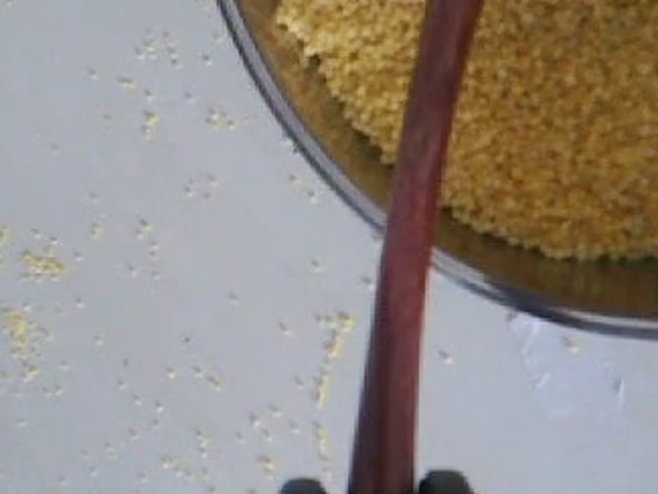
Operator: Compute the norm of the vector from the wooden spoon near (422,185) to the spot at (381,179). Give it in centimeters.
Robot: 3.3 cm
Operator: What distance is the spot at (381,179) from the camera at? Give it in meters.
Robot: 0.144 m
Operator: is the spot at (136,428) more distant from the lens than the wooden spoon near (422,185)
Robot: Yes
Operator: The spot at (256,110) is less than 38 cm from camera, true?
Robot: Yes
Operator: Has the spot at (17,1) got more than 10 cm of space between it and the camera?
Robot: Yes
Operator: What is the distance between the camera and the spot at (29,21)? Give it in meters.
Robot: 0.299 m
